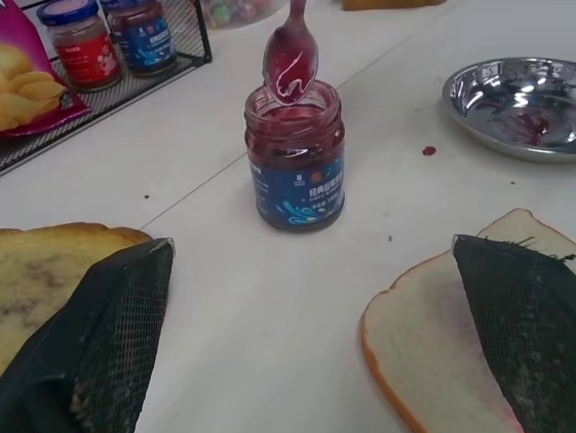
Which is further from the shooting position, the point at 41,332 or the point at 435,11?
the point at 435,11

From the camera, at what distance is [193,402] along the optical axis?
0.184 metres

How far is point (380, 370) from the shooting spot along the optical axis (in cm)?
17.5

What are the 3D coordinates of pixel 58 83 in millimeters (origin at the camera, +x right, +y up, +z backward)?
(-202, 116, -351)

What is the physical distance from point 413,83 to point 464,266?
0.325 m

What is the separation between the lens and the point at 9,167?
1.112ft

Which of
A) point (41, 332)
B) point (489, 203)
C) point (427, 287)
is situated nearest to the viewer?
point (41, 332)

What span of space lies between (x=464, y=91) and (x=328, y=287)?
21.7cm

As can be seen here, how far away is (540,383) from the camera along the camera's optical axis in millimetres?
70

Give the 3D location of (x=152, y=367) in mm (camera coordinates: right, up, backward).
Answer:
(-28, -31, -84)

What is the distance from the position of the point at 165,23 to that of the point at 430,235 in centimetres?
34.8

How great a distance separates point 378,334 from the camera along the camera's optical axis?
0.187 meters

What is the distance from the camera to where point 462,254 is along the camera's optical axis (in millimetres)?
100

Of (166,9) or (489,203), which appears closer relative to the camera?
(489,203)

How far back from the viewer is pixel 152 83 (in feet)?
1.380

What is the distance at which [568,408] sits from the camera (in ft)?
0.210

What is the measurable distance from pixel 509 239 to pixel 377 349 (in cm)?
10.2

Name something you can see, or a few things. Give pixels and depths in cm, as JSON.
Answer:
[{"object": "spoon", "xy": [292, 52], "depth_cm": 19.9}]
